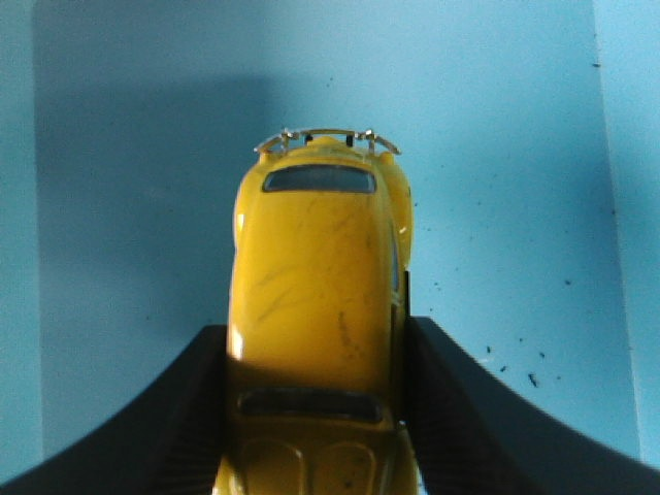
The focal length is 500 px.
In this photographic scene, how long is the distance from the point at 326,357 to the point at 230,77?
0.148 meters

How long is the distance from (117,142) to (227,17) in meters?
0.069

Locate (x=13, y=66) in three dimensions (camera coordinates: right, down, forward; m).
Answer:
(-0.122, -0.061, 0.197)

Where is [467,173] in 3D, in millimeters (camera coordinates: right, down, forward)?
(53, -20, 196)

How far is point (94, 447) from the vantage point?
0.068 m

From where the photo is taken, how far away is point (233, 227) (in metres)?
0.203

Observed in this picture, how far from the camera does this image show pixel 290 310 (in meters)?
0.094

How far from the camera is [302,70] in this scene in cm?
20.5

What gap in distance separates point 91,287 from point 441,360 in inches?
6.52

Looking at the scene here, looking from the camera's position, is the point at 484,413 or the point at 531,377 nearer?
the point at 484,413

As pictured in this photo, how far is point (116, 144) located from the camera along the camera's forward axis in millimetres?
210

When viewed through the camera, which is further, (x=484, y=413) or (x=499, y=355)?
(x=499, y=355)

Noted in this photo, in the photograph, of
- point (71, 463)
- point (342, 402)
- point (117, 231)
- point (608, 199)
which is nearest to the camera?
point (71, 463)

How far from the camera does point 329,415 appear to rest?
3.54 inches

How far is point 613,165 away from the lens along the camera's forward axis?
0.186 metres

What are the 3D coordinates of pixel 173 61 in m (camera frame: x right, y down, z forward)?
(-0.065, -0.067, 0.210)

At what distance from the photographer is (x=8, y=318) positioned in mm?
188

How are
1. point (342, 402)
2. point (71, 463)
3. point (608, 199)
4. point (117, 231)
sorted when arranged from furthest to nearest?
point (117, 231)
point (608, 199)
point (342, 402)
point (71, 463)

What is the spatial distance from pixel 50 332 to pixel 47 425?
1.44 inches

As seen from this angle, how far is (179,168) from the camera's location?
207 millimetres

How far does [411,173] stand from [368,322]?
4.46 inches

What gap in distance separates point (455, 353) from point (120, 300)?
6.15 inches

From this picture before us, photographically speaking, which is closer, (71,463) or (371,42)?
(71,463)
